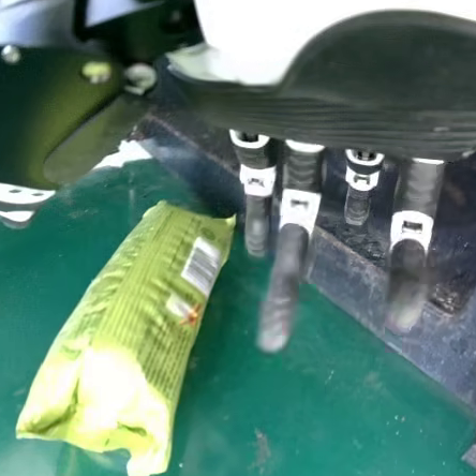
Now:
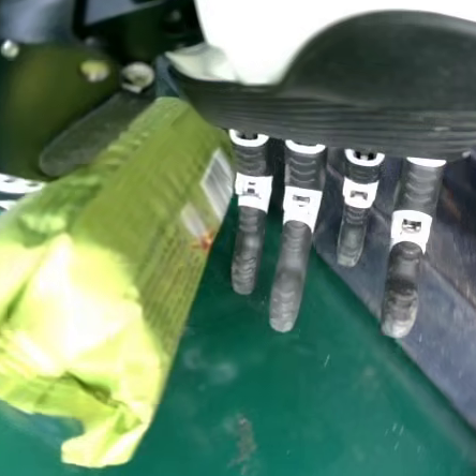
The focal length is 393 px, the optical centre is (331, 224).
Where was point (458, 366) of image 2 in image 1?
[440, 356]
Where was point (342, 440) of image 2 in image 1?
[344, 435]
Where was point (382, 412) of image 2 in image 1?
[382, 407]
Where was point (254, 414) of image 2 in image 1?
[269, 428]
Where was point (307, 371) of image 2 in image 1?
[312, 387]
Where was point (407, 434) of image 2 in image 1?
[407, 422]
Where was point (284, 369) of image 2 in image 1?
[292, 390]
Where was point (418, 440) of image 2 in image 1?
[418, 425]
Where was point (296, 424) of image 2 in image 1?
[303, 429]
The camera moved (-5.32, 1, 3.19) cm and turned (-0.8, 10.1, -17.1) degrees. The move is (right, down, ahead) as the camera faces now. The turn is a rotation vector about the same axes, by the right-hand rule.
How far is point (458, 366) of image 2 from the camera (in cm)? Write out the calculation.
Match in image 1: (440, 356)
Lens distortion: too large to triangulate
Depth ~ 15.3 cm
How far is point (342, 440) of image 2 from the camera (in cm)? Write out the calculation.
Match in image 1: (344, 435)
Lens distortion: too large to triangulate
Depth ~ 12.5 cm
